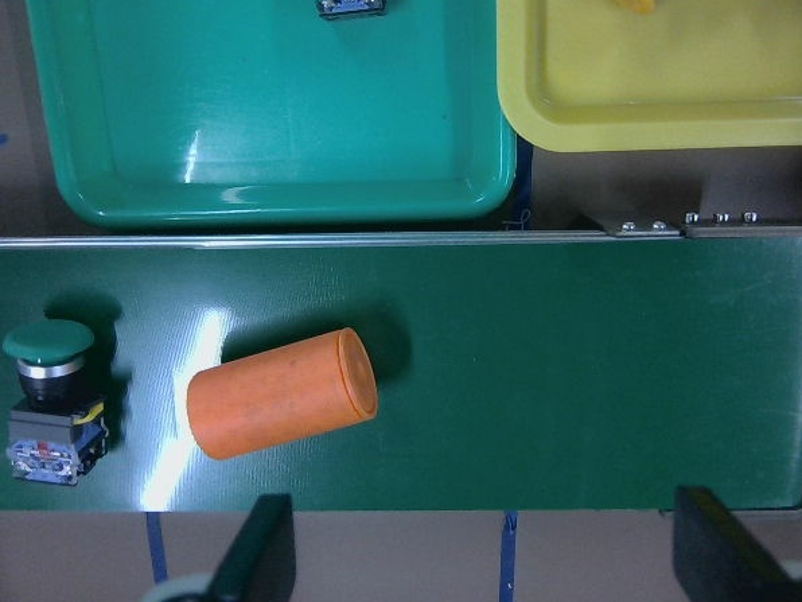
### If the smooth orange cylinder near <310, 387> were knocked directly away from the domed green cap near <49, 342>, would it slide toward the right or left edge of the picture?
right

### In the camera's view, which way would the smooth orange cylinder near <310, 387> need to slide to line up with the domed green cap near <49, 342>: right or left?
left

